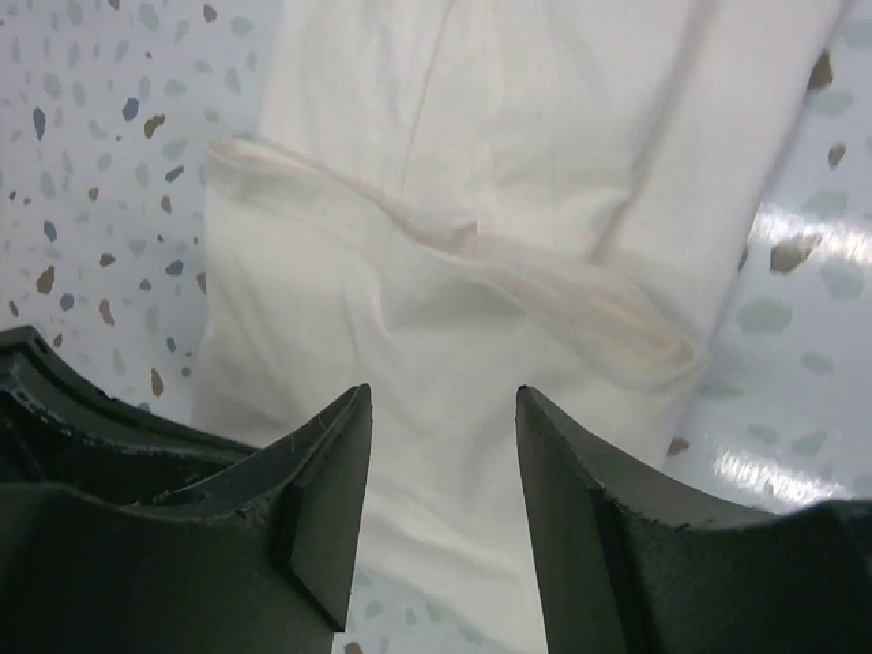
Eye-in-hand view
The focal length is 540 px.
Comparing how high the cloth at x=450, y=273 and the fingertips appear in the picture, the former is higher.
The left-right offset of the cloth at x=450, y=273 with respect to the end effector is 0.3 cm right.
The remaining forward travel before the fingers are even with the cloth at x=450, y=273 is 8.3 cm.
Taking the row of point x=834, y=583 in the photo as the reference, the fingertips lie above it.
